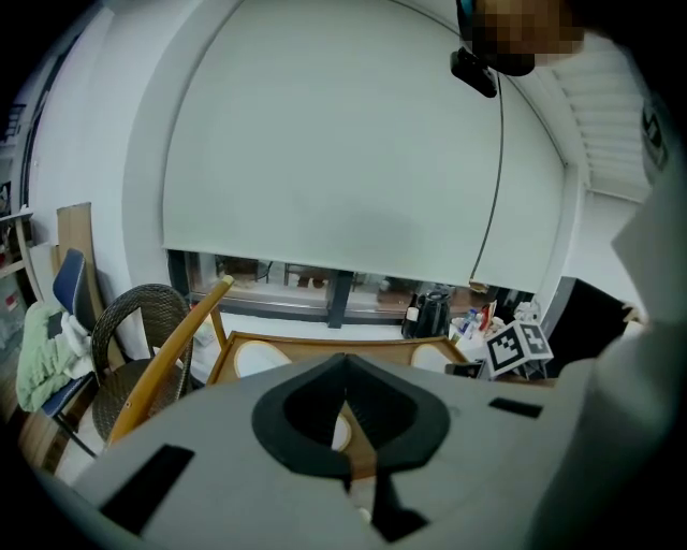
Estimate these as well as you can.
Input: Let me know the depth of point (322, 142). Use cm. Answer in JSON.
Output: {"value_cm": 52.3}
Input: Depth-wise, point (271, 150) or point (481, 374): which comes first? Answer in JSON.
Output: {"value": "point (481, 374)"}
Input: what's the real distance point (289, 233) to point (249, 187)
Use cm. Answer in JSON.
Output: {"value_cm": 24.3}
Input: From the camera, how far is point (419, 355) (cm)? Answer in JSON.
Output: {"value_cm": 39.6}
